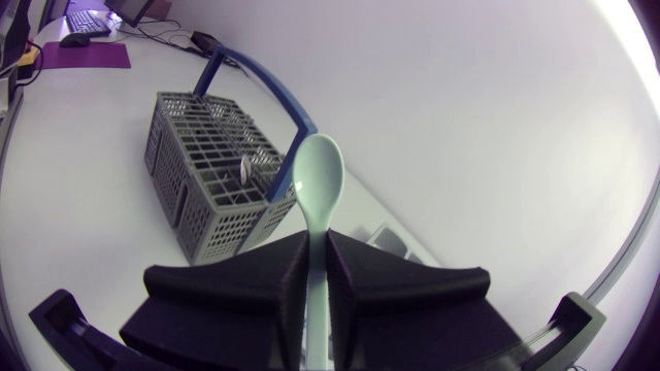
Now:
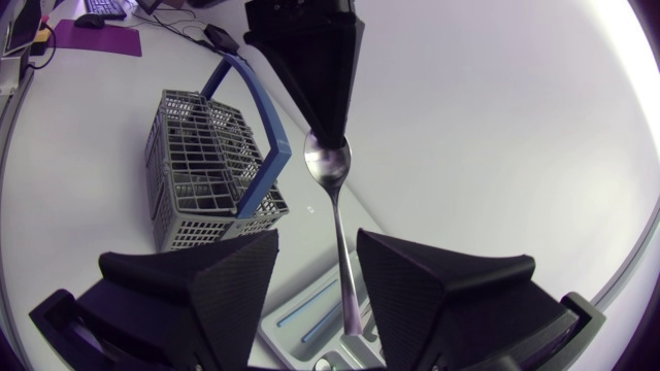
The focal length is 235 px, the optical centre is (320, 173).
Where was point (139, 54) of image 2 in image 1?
[128, 66]
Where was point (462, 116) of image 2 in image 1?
[461, 90]
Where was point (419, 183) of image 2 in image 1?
[426, 162]
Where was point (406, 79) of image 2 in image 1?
[401, 60]
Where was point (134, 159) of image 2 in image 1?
[134, 167]
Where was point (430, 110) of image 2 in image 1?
[428, 88]
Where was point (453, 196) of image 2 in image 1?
[462, 171]
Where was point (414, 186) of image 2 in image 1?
[421, 165]
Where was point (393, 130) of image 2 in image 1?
[394, 112]
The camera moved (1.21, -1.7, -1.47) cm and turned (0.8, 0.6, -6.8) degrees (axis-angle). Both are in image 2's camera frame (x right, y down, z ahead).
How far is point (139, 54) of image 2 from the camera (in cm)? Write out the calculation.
Match in image 1: (128, 66)
Lens distortion: too large to triangulate
Depth ≈ 46.4 cm
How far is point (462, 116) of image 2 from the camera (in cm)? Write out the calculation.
Match in image 1: (461, 90)
Lens distortion: too large to triangulate
Depth ≈ 59.5 cm
